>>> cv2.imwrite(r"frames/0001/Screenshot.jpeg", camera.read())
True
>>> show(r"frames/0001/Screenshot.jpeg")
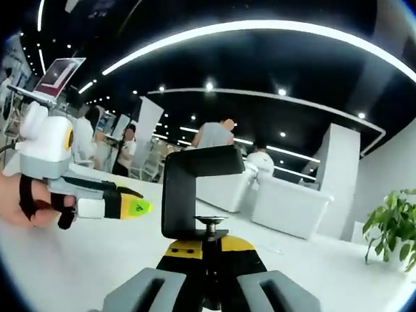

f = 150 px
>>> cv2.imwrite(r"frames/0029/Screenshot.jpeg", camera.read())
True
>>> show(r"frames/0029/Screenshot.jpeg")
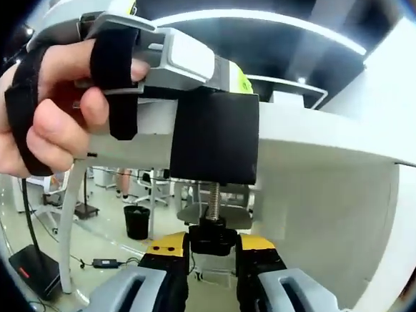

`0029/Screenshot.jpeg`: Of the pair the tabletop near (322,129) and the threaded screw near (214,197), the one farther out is the threaded screw.
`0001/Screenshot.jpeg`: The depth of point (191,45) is 2.33m.
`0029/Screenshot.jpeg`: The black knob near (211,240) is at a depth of 0.10m.
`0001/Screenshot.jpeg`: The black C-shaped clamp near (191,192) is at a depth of 0.13m.
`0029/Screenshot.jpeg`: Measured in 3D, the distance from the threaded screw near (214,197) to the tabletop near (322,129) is 0.09m.
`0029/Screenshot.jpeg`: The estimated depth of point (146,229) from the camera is 1.19m.
